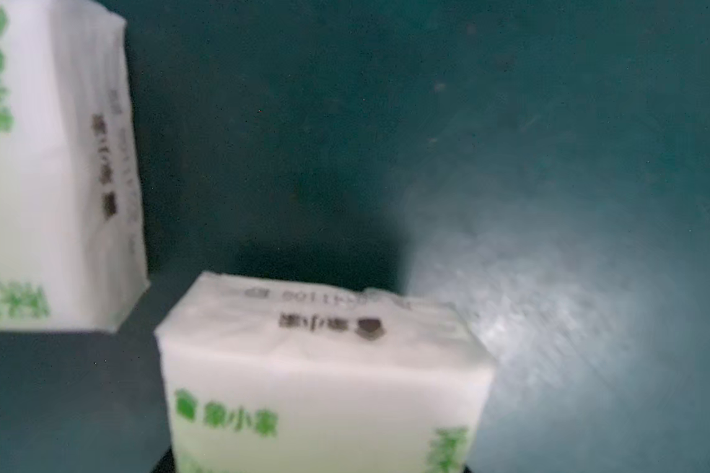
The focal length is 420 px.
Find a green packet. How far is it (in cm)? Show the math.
Location: (323, 422)
Endpoints: (171, 435), (474, 435)
Span in the image = 474 - 171 = 303 px
True span ≈ 4.5 cm
Distance = focal length · true span / span in the image = 420 · 4.5 / 303 = 6.2 cm
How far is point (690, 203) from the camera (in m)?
0.089
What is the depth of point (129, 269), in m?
0.081
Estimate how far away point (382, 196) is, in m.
0.089
